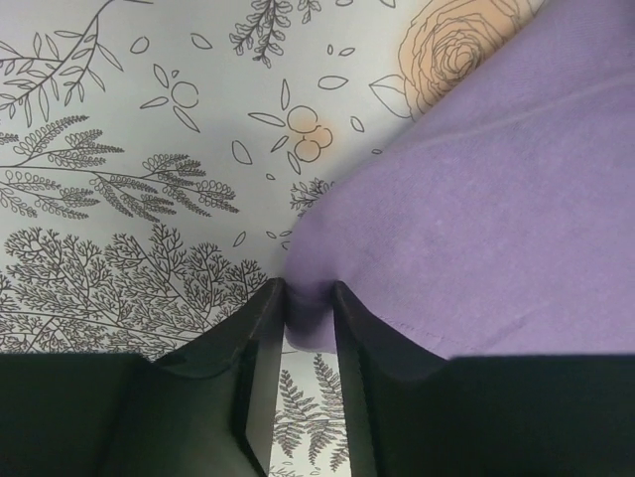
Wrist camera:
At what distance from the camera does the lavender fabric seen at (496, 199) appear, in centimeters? Around 13.1 cm
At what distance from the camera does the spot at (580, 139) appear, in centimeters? Around 12.1 cm
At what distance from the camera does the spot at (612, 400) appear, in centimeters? Around 3.1 cm
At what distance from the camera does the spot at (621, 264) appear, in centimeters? Around 14.3 cm
